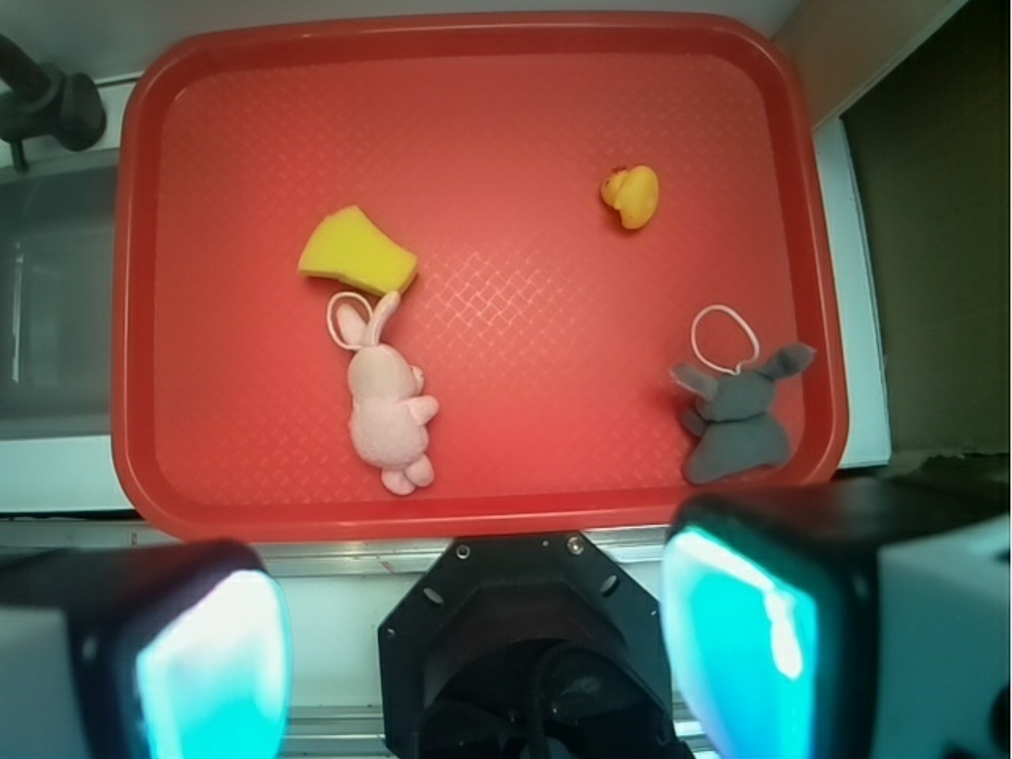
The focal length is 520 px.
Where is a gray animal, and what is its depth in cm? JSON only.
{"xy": [736, 416], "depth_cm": 26.4}
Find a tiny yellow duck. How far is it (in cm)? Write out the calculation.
Location: (633, 195)
Opposite edges: (617, 171), (651, 217)
Size in pixels = sqrt((651 - 617)^2 + (217 - 171)^2) = 57 px
Physical size: about 3.2 cm
Depth = focal length * physical size / size in pixels = 520 * 3.2 / 57 = 29.2 cm
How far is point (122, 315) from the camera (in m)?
0.28
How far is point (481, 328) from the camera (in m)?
0.30
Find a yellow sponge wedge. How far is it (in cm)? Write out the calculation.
Location: (359, 252)
Opposite edges: (310, 235), (416, 265)
Size in pixels = sqrt((416 - 310)^2 + (265 - 235)^2) = 110 px
Physical size: about 5.9 cm
Depth = focal length * physical size / size in pixels = 520 * 5.9 / 110 = 27.9 cm
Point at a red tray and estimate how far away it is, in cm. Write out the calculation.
Location: (475, 513)
Opposite edges: (114, 290), (827, 260)
Size in pixels = sqrt((827 - 114)^2 + (290 - 260)^2) = 714 px
Physical size: about 40.5 cm
Depth = focal length * physical size / size in pixels = 520 * 40.5 / 714 = 29.5 cm
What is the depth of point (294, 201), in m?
0.30
